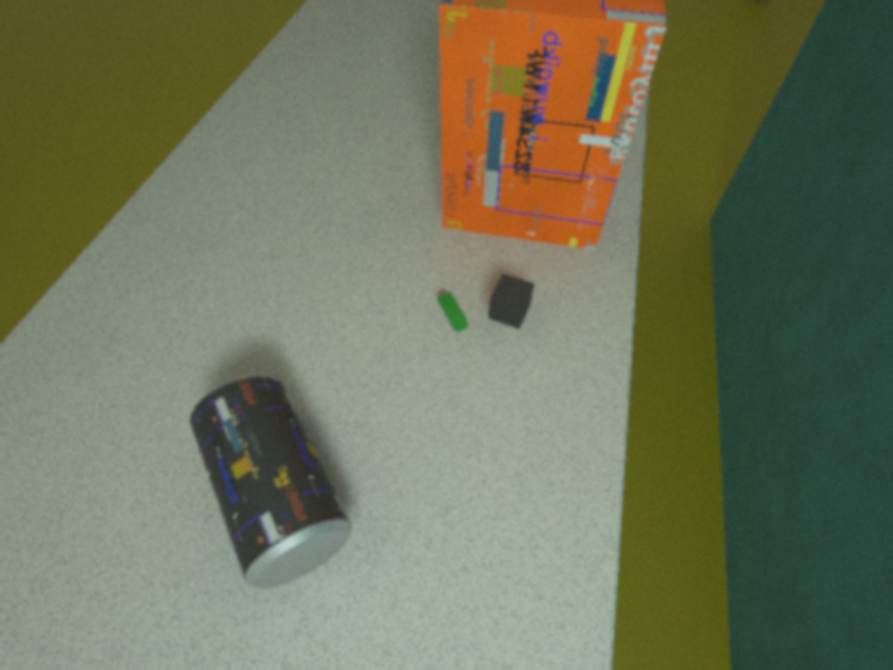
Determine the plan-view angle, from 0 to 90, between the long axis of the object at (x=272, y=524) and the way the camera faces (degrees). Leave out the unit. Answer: 31
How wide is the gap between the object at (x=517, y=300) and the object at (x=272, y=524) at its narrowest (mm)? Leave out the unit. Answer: 175
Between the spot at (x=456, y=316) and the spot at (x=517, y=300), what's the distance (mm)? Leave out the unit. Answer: 54
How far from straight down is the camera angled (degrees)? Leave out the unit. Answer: 35
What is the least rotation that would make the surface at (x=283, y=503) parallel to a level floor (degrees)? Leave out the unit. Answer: 9
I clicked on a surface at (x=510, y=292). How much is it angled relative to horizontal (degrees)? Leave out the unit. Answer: 1
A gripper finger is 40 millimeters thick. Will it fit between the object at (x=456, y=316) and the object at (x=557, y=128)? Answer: Yes.
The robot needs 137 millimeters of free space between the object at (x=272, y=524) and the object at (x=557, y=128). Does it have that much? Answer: Yes.
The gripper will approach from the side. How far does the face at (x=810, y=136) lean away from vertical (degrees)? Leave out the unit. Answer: 0
